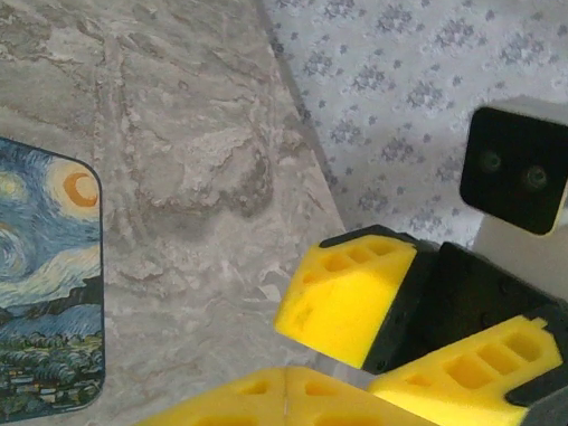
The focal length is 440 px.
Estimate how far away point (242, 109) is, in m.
0.53
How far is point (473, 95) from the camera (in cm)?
59.6
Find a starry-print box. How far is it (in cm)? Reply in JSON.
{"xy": [10, 287], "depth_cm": 19.2}
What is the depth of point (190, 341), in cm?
36.2
